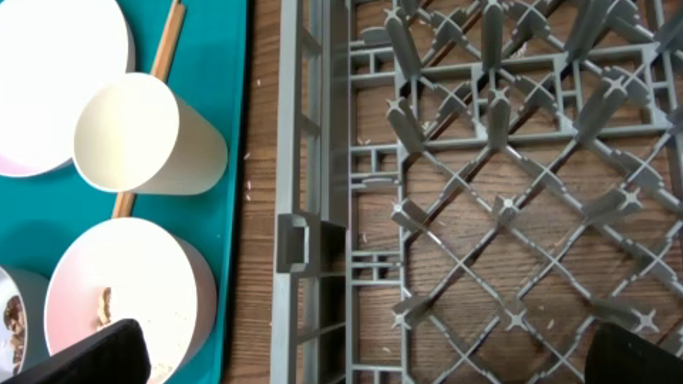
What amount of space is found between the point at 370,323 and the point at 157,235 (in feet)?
0.515

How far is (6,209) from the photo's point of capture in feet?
1.392

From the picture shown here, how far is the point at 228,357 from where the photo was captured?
1.116 feet

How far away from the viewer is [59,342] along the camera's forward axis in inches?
13.10

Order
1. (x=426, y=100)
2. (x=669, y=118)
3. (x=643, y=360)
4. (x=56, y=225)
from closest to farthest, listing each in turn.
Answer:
(x=643, y=360) < (x=669, y=118) < (x=426, y=100) < (x=56, y=225)

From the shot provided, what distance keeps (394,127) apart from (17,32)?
0.405 meters

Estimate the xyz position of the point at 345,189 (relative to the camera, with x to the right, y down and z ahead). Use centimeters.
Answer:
(0.3, -0.2, 31.2)

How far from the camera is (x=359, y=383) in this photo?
0.997 feet

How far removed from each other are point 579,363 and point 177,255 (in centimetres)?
26.6

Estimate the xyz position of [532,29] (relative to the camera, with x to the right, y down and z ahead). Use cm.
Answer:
(12.9, -10.9, 29.9)

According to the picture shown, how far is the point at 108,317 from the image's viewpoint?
1.169 ft

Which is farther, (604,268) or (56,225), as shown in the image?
(56,225)

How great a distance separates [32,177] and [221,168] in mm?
198

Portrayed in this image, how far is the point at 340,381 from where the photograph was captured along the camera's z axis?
0.300m

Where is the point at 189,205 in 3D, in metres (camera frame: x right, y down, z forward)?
(-0.117, 0.010, 0.367)

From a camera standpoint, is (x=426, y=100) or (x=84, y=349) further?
(x=426, y=100)

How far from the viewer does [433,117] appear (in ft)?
1.042

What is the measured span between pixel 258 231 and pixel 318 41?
0.146m

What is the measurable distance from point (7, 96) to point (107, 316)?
0.796 ft

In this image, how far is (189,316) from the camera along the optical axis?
334mm

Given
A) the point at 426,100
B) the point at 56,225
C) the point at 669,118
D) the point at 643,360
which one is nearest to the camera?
the point at 643,360

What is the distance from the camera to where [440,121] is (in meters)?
0.311

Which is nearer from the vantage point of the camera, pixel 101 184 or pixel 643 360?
pixel 643 360
